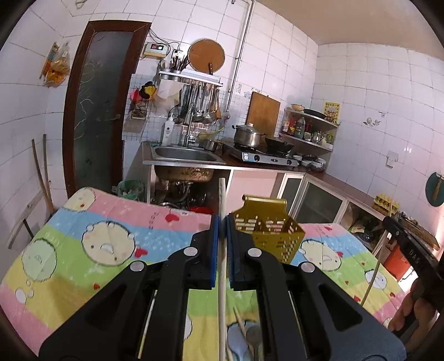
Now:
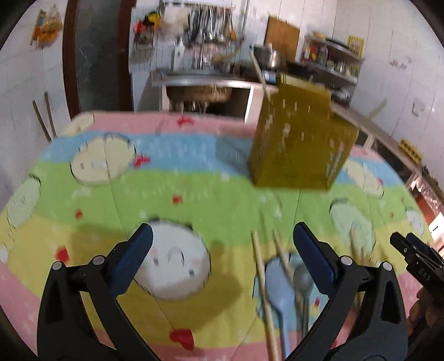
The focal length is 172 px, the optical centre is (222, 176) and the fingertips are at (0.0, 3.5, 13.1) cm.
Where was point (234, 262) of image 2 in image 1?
[207, 325]
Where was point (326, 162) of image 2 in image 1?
[281, 252]
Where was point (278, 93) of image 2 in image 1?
[243, 207]
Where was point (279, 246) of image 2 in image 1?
[237, 316]
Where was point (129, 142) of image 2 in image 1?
[129, 233]
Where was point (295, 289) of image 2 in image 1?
[248, 341]
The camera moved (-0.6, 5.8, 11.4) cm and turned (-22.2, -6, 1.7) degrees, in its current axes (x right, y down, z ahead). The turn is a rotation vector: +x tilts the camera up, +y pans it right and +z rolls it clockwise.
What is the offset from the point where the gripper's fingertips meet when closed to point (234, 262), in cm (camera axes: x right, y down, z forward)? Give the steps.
Match in image 1: (207, 325)
Lens distortion: too large to triangulate
Depth by eye ≈ 17.1 cm
Right of the camera ≈ 1.3 cm
Down from the camera ≈ 9.4 cm
Offset = (right, down, depth) − fingertips = (1.3, 9.4, 17.1) − (0.0, 3.5, 13.1) = (1.3, 5.9, 4.0) cm
Would the fingertips close on that exact spot? no
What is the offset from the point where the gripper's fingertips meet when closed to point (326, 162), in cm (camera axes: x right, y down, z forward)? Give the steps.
Match in image 1: (281, 252)
Lens distortion: too large to triangulate
Depth by eye ≈ 23.3 cm
Right of the camera ≈ 16.4 cm
Down from the camera ≈ -2.3 cm
Offset = (right, down, depth) − fingertips = (16.4, -2.3, 23.3) − (0.0, 3.5, 13.1) = (16.4, -5.8, 10.2) cm
Would the fingertips close on that exact spot? no
